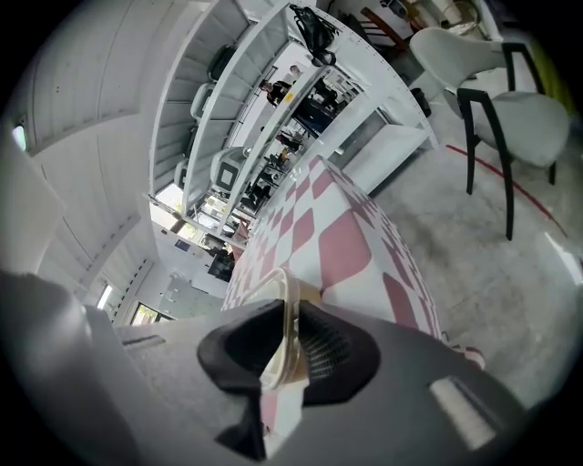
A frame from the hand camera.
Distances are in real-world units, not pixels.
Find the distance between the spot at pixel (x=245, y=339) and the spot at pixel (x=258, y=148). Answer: 80.7 cm or so.
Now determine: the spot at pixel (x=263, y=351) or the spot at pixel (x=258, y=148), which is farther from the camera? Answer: Probably the spot at pixel (x=258, y=148).
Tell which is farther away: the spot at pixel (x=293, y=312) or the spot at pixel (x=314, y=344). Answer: That's the spot at pixel (x=293, y=312).
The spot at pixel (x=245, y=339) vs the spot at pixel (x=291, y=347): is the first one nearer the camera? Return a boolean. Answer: true
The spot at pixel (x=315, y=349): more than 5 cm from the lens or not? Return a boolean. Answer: true
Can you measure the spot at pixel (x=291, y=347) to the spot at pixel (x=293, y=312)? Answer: Estimated: 2.8 cm.
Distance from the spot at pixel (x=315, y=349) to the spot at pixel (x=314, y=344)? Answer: Around 0.3 cm, point to point.
